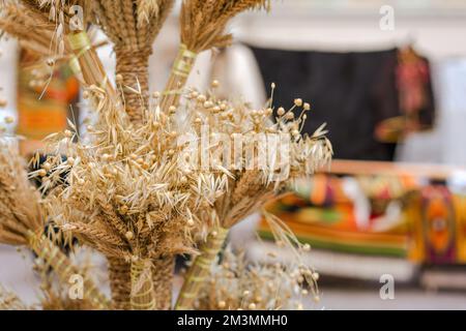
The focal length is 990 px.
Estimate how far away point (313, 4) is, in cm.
414.4
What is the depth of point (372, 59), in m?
3.73
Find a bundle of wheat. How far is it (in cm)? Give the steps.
Position in the image: (252, 168)
Endpoints: (179, 308), (297, 99)
Size in the image = sqrt((297 - 179)**2 + (308 - 99)**2) = 240 px
True size ~ 28.7 cm
Distance = focal length * true size / size in the image = 990 * 28.7 / 240 = 118.4 cm
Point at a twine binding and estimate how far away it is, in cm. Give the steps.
Position in the image: (201, 269)
Endpoints: (180, 309), (222, 228)
Size in the image = sqrt((222 - 180)**2 + (309 - 228)**2) = 91 px
True size ~ 11.8 cm
Distance = focal length * true size / size in the image = 990 * 11.8 / 91 = 128.4 cm
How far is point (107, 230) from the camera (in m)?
1.12
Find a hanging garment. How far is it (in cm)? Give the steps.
Position in the image: (338, 94)
Endpoints: (252, 48), (394, 148)
Size in the image = sqrt((394 - 252)**2 + (148 - 48)**2) = 174 px
True size ~ 66.0 cm
Distance = focal length * true size / size in the image = 990 * 66.0 / 174 = 375.5 cm
